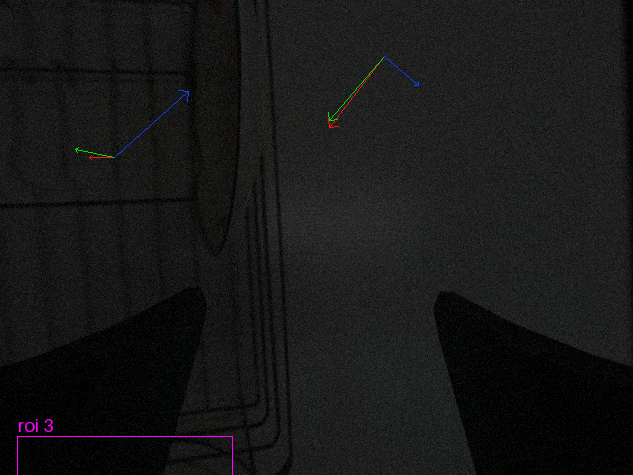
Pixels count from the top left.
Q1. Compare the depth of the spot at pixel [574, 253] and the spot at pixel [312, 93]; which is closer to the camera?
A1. The spot at pixel [312, 93]

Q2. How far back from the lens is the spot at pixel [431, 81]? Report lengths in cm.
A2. About 40.4 cm

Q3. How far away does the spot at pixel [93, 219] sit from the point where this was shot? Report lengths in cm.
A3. About 33.8 cm

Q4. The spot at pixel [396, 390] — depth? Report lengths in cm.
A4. About 40.9 cm

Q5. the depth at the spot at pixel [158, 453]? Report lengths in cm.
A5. About 10.9 cm

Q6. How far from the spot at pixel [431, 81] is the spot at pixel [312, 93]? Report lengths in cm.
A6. About 12.9 cm

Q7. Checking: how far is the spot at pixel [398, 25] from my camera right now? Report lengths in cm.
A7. About 39.5 cm

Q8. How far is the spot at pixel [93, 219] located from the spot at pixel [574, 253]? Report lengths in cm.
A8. About 50.5 cm

